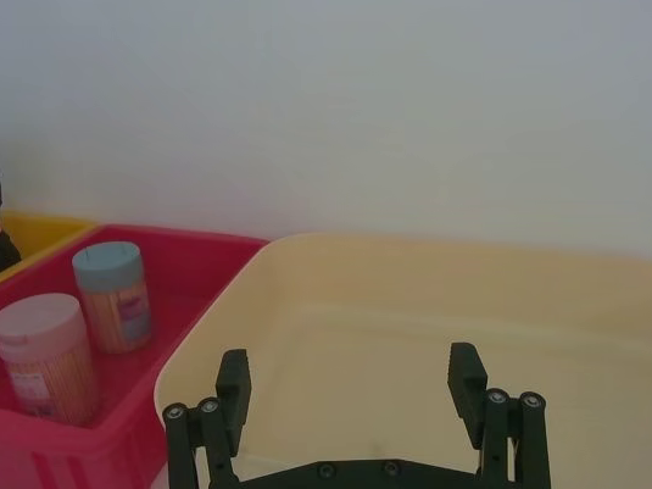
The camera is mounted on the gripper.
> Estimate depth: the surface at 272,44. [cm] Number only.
37.6
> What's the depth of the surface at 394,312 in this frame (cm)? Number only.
43.0
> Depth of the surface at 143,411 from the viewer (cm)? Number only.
24.5
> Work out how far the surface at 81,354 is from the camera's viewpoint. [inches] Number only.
11.9
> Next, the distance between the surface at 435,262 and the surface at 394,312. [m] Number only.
0.061
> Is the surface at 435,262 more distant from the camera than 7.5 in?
yep
